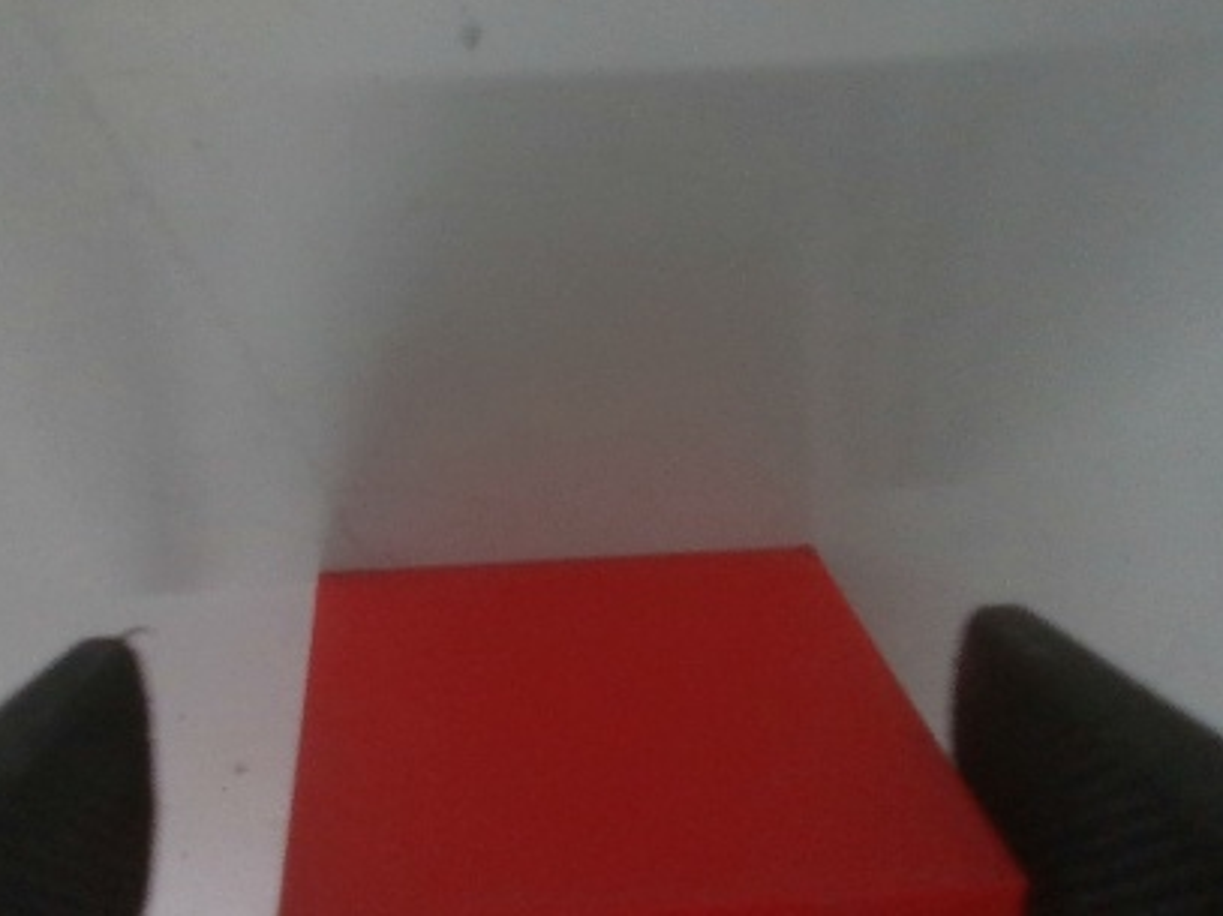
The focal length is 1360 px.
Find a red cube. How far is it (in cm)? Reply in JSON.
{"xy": [632, 740], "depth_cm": 11.4}
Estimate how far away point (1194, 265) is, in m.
0.140
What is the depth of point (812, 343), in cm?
13.7
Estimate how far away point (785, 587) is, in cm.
13.7
